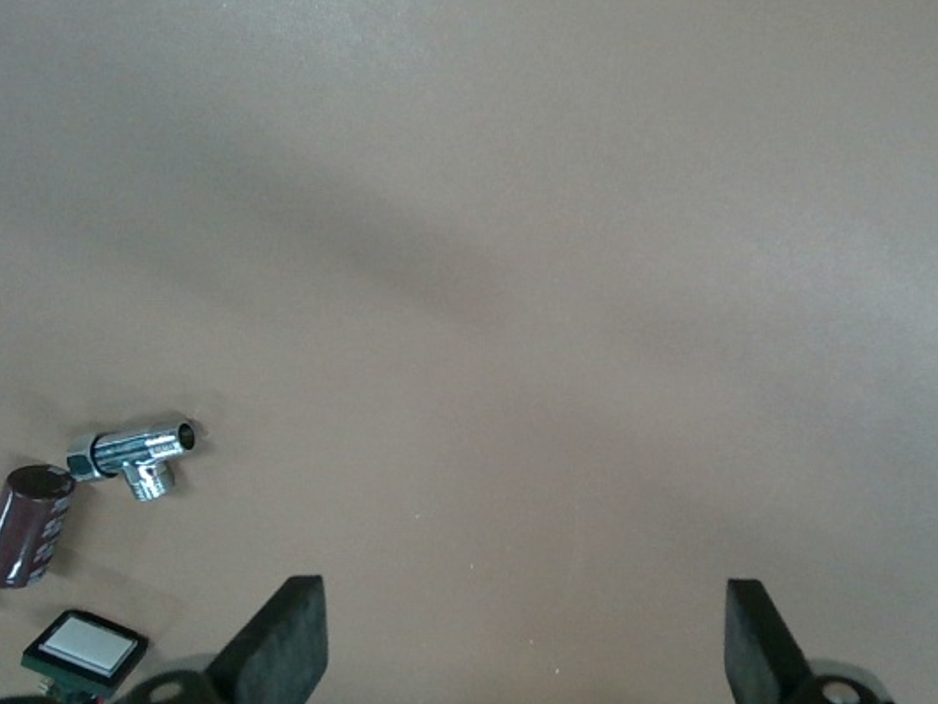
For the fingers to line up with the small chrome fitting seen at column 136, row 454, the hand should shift 212 mm left.
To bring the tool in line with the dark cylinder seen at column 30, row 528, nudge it left.
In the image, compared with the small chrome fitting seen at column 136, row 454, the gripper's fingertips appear lower.
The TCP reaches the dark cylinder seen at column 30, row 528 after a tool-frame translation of 272 mm left, 44 mm down and 188 mm forward.
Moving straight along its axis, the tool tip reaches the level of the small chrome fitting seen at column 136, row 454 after 185 mm.
